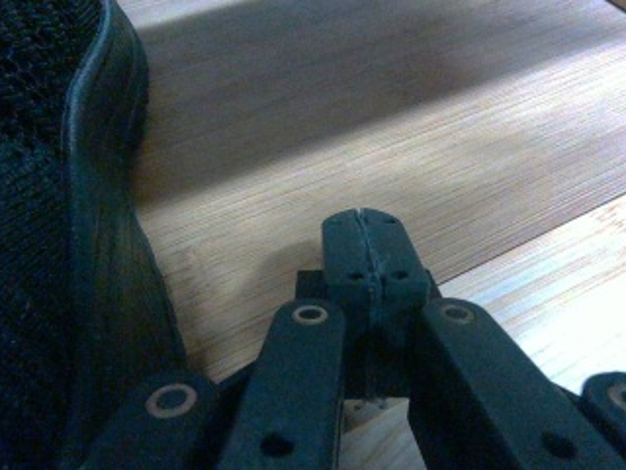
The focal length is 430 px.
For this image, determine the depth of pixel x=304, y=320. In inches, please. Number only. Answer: 2.8
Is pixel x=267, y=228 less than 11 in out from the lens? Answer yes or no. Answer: yes
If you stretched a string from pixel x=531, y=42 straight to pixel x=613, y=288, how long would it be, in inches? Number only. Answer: 4.2
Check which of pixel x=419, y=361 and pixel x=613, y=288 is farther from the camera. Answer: pixel x=613, y=288
